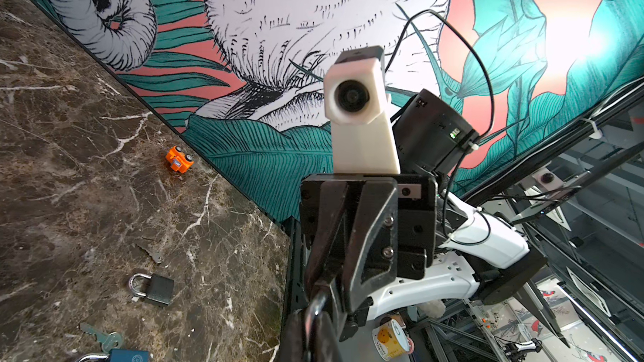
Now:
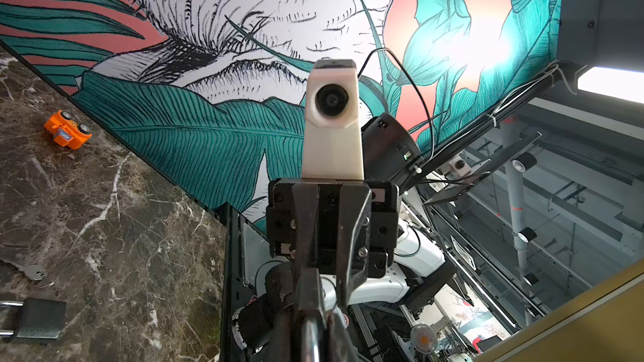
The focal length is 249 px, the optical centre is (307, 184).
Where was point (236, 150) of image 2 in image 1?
[299, 169]
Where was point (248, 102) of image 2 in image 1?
[309, 128]
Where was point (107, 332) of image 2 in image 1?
[198, 307]
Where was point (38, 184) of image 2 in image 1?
[161, 198]
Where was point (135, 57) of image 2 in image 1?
[223, 100]
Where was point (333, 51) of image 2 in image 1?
[386, 74]
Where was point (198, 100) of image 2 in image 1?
[268, 129]
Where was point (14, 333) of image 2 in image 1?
[146, 295]
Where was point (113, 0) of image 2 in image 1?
[210, 62]
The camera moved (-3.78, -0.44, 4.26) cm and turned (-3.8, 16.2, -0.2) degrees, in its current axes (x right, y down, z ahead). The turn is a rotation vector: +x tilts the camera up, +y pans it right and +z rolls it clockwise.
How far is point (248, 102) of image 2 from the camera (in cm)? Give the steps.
Match in image 1: (309, 128)
Lens distortion: small
Corrected for the turn = (309, 128) rotated by (3.8, -16.2, 0.2) degrees = (236, 108)
Shift in x = 236 − 248 = -12 px
Pixels from centre = 236 − 307 = -71 px
Depth = (focal length × move right − pixels from centre × move ahead) / shift = (249 × (-3.78) − (-71) × 4.26) / (-12) = (-941.22 − (-302.46)) / (-12) = -638.76 / (-12) = 53.2 cm
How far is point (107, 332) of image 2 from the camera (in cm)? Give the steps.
Match in image 1: (198, 307)
Lens distortion: small, but non-square pixels can throw off triangulation
Depth by eye ≈ 25.6 cm
